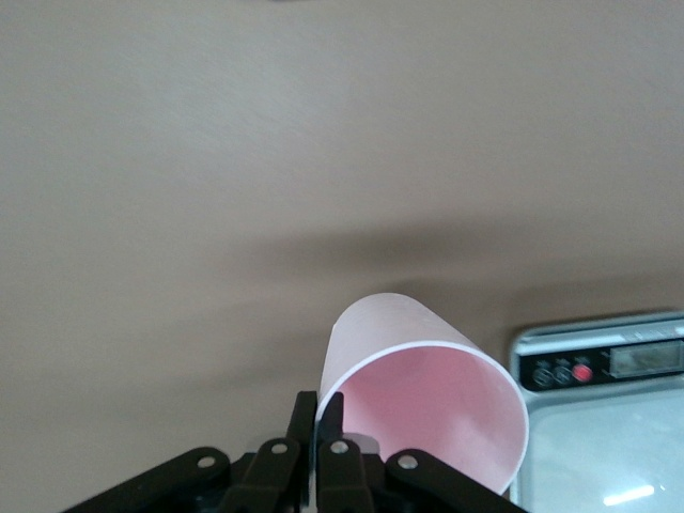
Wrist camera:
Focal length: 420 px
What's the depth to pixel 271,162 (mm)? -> 276 mm or so.
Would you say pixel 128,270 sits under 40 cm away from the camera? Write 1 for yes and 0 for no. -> 1
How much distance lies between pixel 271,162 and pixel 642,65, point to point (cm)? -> roughly 25.6 cm
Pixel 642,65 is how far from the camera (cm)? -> 27.4 cm from the camera.
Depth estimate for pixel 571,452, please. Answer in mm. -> Roughly 299 mm from the viewpoint.
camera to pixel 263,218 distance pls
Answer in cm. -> Close to 28.4 cm.
